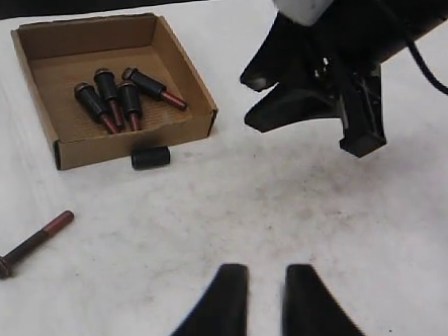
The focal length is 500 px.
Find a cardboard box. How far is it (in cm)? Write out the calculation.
Pixel: (62, 54)
Edges: (34, 100), (192, 64)
Apparent size = √((192 − 34)² + (100 − 64)²) = 162 px
True size ≈ 15.5 cm
Distance = focal length × true size ÷ apparent size = 500 × 15.5 ÷ 162 = 47.8 cm
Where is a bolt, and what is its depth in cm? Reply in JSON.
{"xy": [1, 266], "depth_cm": 37.0}
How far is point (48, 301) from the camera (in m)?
0.374
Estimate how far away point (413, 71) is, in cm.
67.8
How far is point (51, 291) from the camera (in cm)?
37.9
